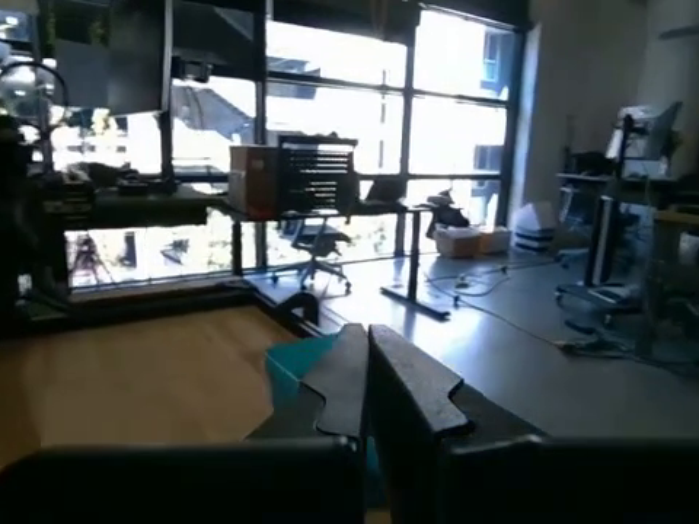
how far away is the spot at pixel (676,64) from the camera in this shot
=> 4.38 m.
Depth to the spot at pixel (5,179), please.
=> 0.49 m.
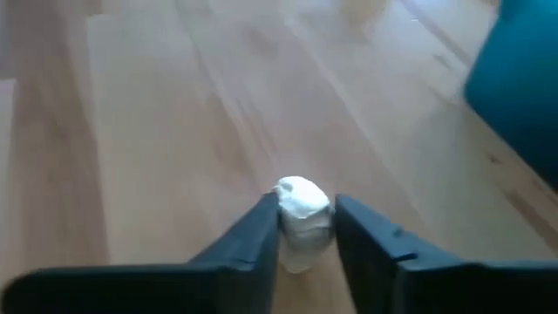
how far away is the spot at pixel (542,133) from the camera in this shot
=> 0.13 m.
Depth to the spot at pixel (418,176), please.
=> 0.14 m.
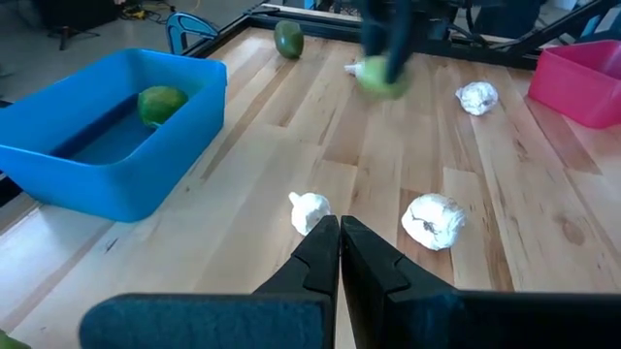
how far away is the spot at pixel (21,214) from the camera in this shot
=> 0.25 m.
Depth to the spot at pixel (220,82), please.
=> 0.32 m.
